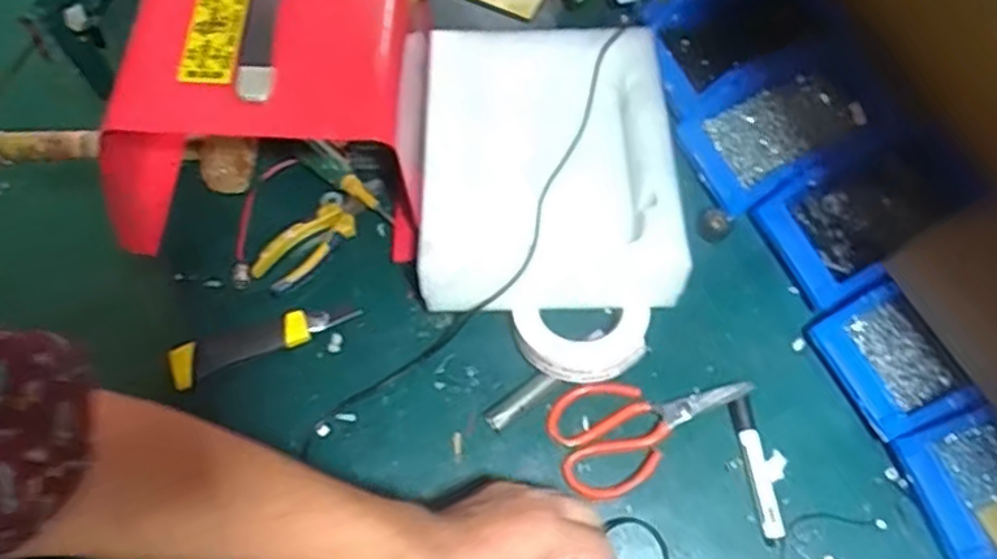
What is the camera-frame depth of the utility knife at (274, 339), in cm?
70.8
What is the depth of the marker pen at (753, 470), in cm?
66.0
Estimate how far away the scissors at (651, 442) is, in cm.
67.0
